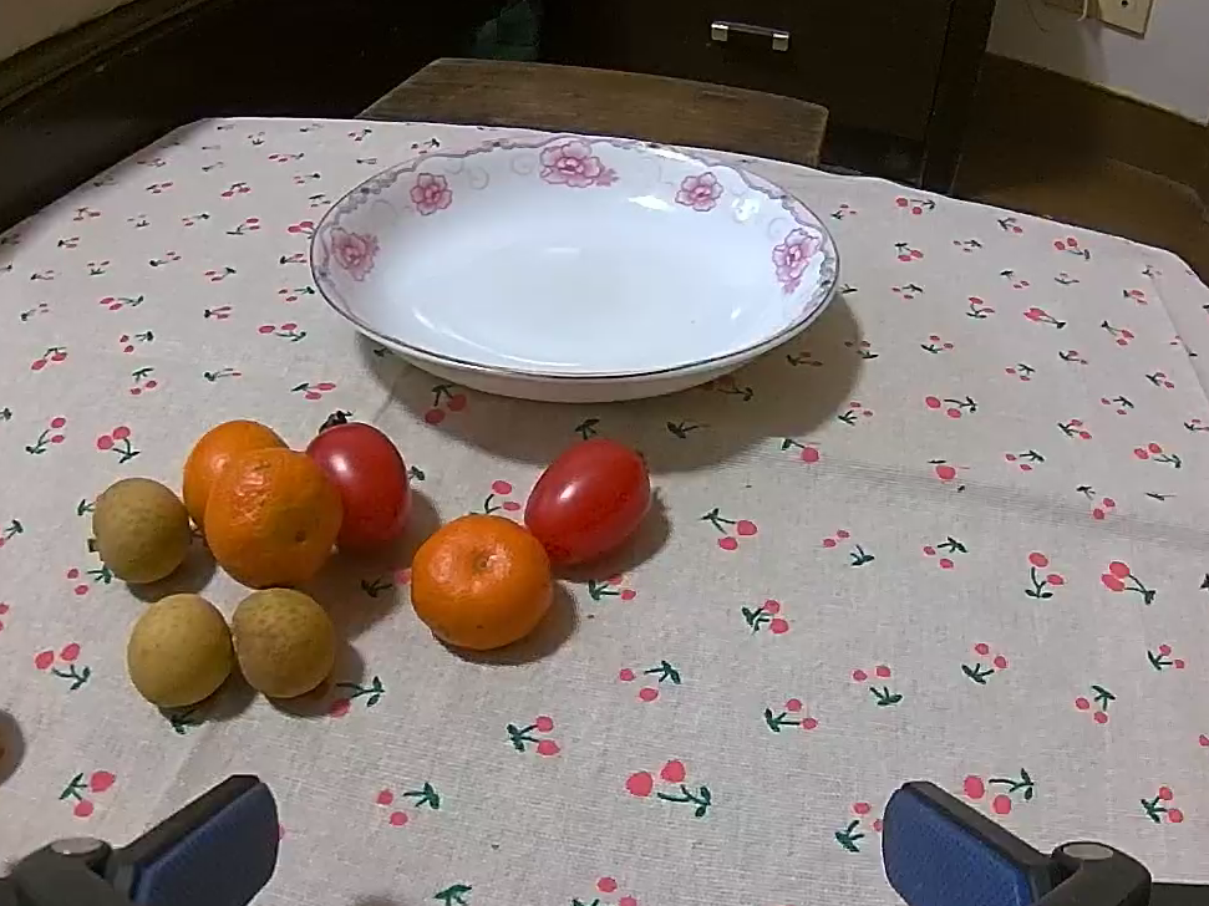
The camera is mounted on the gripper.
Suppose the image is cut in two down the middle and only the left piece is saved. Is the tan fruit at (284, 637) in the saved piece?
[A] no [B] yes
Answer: [B]
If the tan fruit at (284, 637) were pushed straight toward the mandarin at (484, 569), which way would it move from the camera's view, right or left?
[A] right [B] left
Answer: [A]
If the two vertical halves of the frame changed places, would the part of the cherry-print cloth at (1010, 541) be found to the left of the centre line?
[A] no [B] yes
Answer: [B]
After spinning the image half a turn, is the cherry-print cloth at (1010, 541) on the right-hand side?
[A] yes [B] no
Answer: [B]
